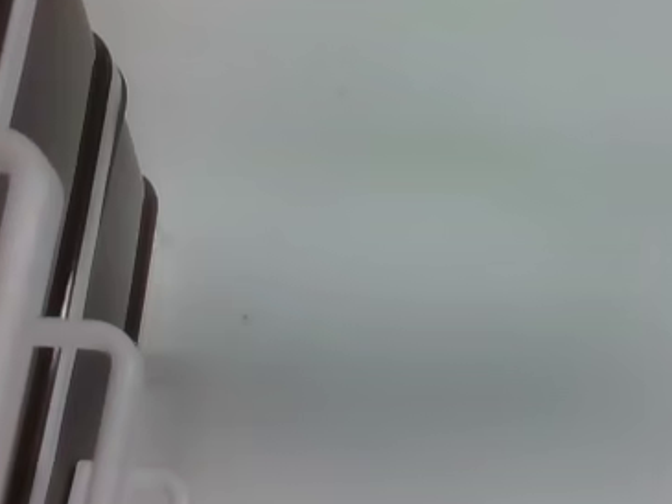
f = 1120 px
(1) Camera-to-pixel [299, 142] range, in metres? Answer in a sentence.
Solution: That's 0.450 m.
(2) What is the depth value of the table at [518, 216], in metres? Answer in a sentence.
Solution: The depth is 0.443 m.
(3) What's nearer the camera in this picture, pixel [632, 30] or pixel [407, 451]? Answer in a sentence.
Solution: That would be pixel [407, 451].
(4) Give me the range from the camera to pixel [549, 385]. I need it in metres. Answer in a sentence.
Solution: Its depth is about 0.418 m.
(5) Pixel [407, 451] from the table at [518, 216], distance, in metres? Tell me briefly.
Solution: 0.104 m
